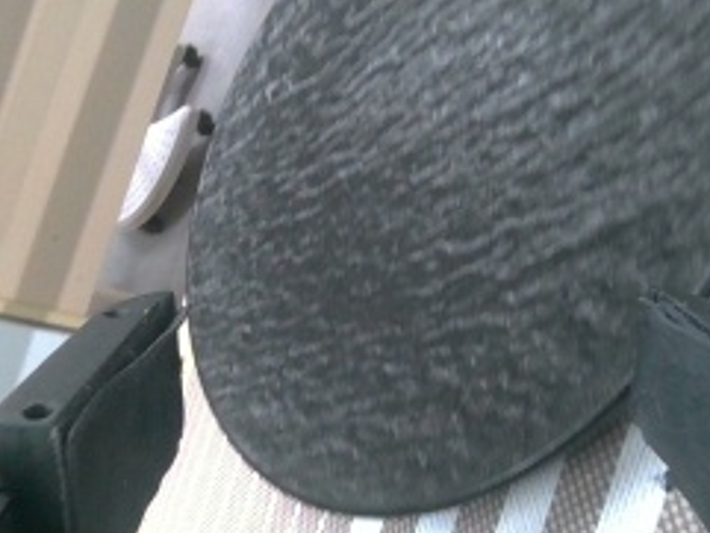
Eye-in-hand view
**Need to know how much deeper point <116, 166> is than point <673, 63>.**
43.3 inches

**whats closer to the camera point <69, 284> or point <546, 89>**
point <546, 89>

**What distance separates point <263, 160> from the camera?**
9.7 inches

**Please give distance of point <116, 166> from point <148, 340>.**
49.0 inches

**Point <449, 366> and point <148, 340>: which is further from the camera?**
point <449, 366>

